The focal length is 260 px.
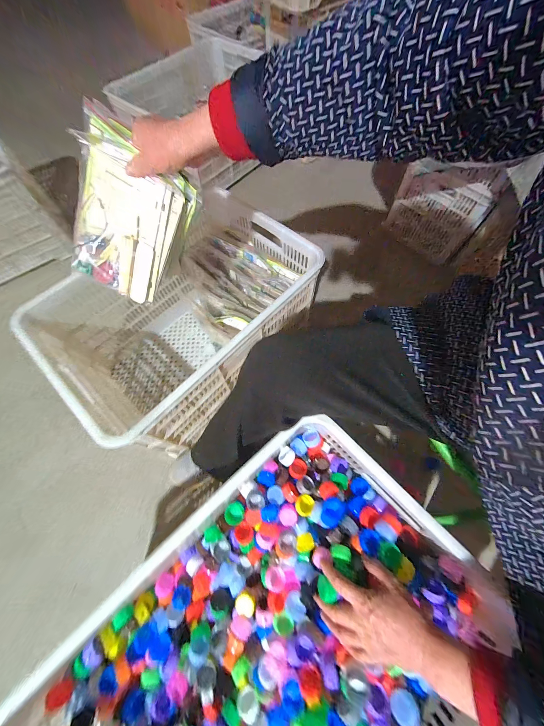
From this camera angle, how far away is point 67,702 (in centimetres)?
38.1

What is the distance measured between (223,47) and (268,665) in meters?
1.873

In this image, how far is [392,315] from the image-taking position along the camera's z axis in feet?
1.316

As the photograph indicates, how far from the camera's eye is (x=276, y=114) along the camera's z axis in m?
0.273

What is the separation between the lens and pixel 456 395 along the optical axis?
1.062ft

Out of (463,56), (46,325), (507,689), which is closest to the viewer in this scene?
(463,56)

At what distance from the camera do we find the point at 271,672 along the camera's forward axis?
1.285ft

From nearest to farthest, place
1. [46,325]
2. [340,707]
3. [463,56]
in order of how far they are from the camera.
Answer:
[463,56], [340,707], [46,325]

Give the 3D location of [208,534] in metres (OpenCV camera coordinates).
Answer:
(-0.116, 0.312, 0.466)

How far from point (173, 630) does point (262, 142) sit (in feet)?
2.483

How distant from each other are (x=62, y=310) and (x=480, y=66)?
0.768 meters

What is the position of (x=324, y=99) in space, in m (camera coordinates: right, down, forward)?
(0.053, -0.264, 0.257)

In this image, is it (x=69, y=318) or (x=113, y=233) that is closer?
(x=113, y=233)

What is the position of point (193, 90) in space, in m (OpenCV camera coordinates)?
(-0.329, -1.147, 1.078)

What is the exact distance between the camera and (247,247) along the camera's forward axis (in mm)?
755

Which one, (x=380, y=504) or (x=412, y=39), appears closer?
(x=412, y=39)

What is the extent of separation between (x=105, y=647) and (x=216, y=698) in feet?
0.637

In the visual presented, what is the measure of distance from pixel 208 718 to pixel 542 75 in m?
0.817

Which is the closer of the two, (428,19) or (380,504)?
(428,19)

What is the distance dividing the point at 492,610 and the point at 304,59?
2.386 feet

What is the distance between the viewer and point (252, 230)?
2.371ft

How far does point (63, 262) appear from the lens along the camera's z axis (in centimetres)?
99.9

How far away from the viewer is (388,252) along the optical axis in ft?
3.243
